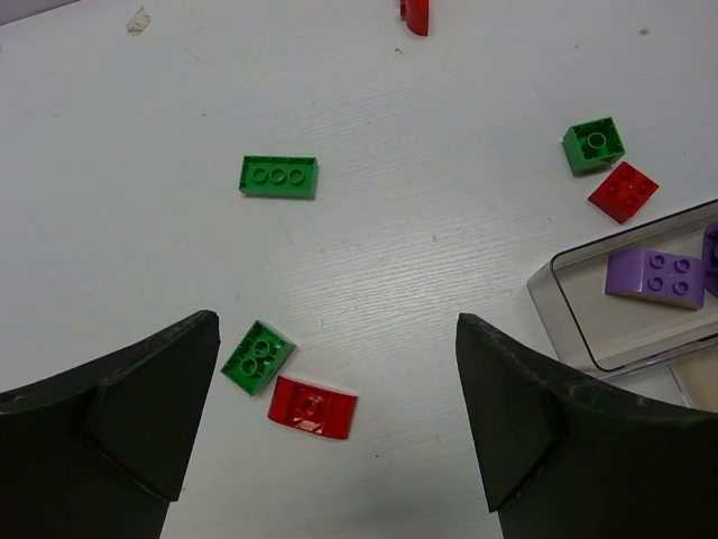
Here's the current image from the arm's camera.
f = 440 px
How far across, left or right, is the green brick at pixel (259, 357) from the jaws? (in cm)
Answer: 6.4 centimetres to the left
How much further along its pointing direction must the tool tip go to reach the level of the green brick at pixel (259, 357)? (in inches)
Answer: About 3.2 inches
